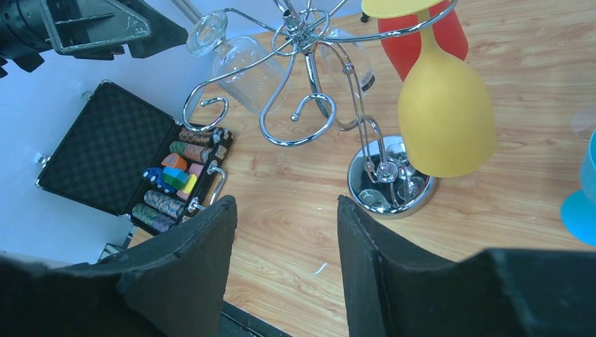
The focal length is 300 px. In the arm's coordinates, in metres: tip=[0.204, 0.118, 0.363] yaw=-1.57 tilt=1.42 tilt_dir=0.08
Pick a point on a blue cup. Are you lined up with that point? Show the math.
Blue cup: pixel (578, 210)
Going straight down, the gripper lands at: (414, 289)
Offset right in the image ≈ 0.207 m
Offset up in the image ≈ 0.076 m
Image right, in the arm's axes = (cos(yaw), sin(yaw)) = (cos(-1.57), sin(-1.57)) = (0.001, -1.000)
Image up, in the arm's axes = (-sin(yaw), cos(yaw)) = (1.000, 0.001)
Move = offset right · image right + offset up · image up = 0.207 · (0.001, -1.000) + 0.076 · (1.000, 0.001) = (0.076, -0.207) m
New position = tip + move = (0.204, 0.118) + (0.076, -0.207) = (0.280, -0.089) m
Length of the move = √(0.076² + (-0.207)²) = 0.221 m
Lined up (within 0.02 m)? 0.221 ≥ 0.02, so no
